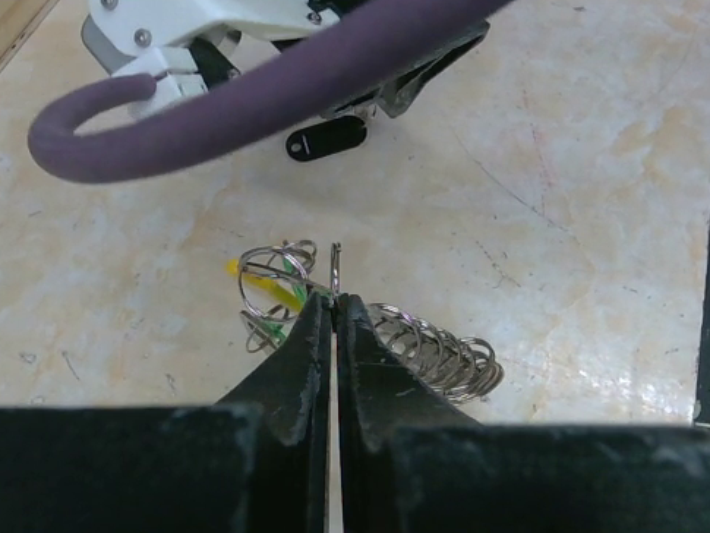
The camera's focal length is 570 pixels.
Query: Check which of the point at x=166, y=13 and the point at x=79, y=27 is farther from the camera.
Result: the point at x=79, y=27
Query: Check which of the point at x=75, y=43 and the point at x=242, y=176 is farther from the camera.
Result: the point at x=75, y=43
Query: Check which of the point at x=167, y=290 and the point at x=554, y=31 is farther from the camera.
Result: the point at x=554, y=31
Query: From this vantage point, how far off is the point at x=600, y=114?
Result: 326mm
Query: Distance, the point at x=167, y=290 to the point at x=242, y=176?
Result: 79mm
